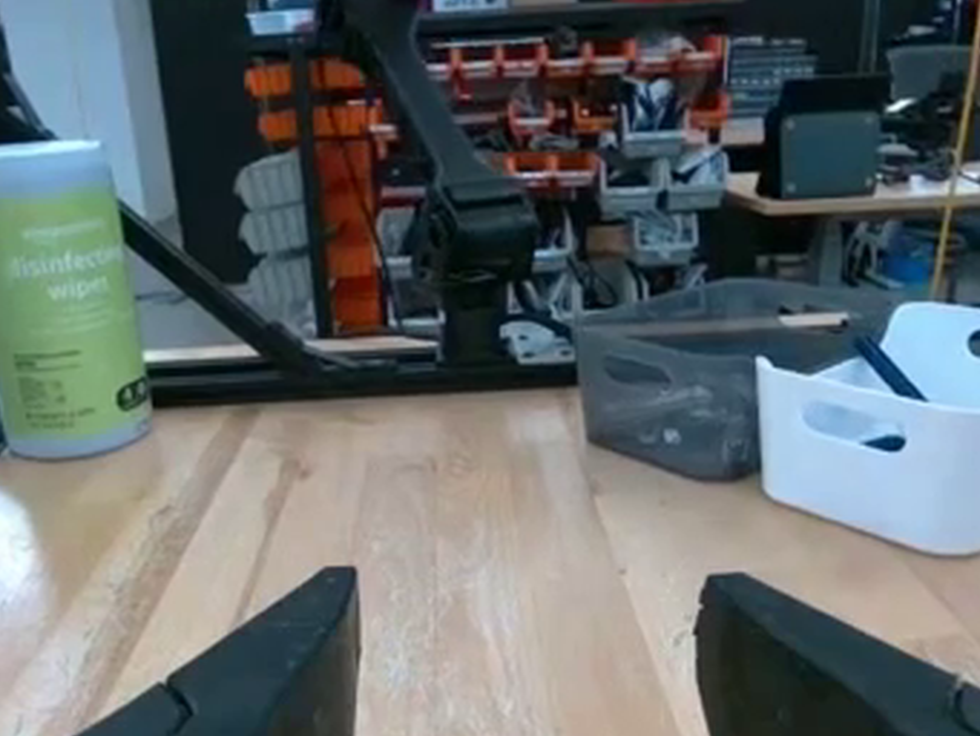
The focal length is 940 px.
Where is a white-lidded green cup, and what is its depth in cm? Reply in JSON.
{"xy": [30, 191], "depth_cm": 58.5}
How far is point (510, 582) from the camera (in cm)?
47.3
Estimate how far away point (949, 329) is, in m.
0.609
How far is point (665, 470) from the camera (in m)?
0.593
